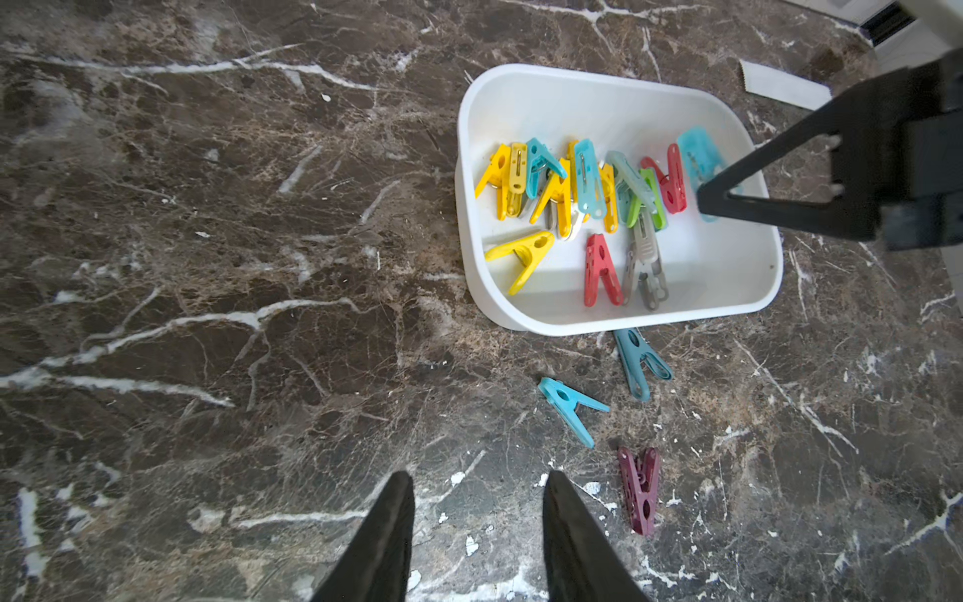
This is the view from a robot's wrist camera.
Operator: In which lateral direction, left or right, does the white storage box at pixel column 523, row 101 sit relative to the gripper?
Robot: right
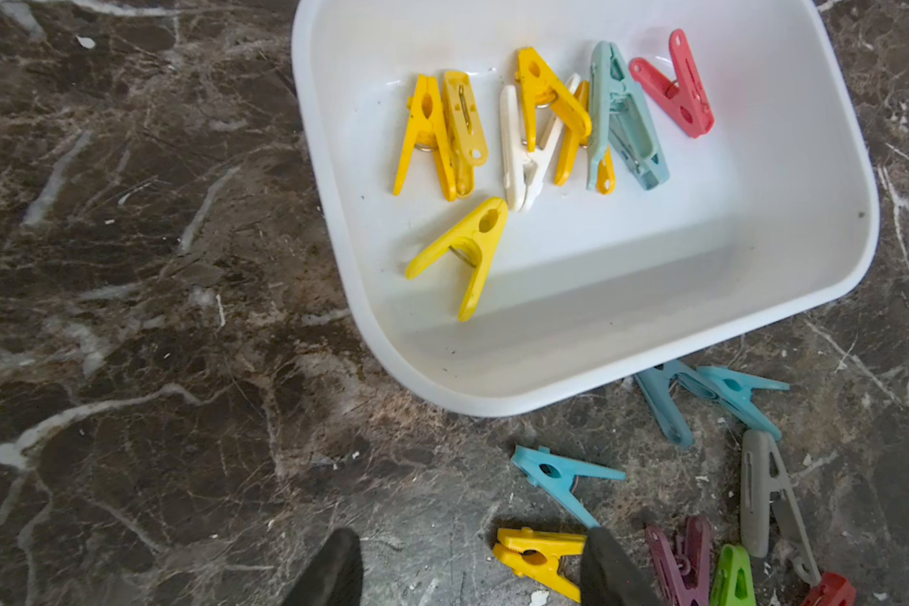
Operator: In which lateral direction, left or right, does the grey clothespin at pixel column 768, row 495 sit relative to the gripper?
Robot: right
